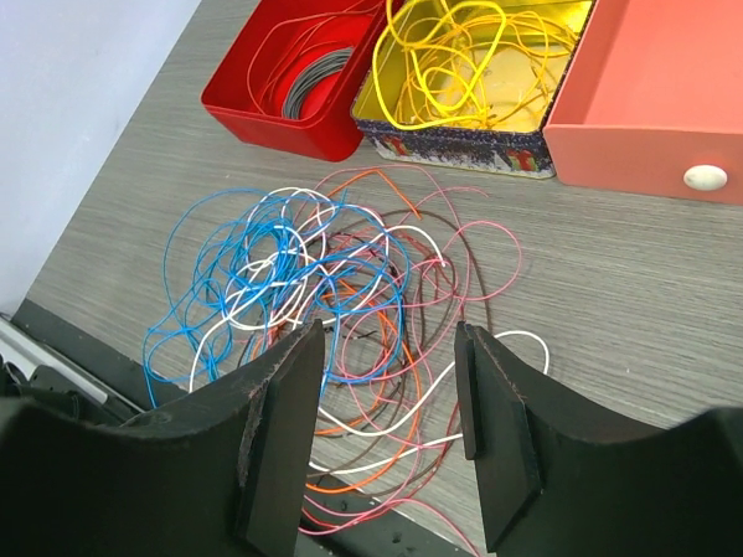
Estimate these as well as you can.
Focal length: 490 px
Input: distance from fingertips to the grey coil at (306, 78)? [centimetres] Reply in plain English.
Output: The distance separating the grey coil at (306, 78) from the fingertips is 44.5 cm.
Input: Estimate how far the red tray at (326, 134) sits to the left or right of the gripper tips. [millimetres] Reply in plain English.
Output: Seen from the wrist camera, the red tray at (326, 134) is offset from the fingertips by 63 mm to the left.
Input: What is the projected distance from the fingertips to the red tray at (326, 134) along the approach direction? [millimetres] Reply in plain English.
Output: The along-axis distance from the fingertips to the red tray at (326, 134) works out to 294 mm.
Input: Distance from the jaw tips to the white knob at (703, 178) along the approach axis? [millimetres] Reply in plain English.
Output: Depth-wise, along the approach, the white knob at (703, 178) lies in front of the fingers by 137 mm.
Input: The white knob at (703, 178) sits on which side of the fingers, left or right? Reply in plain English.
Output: Measured against the claw, the white knob at (703, 178) lies right.
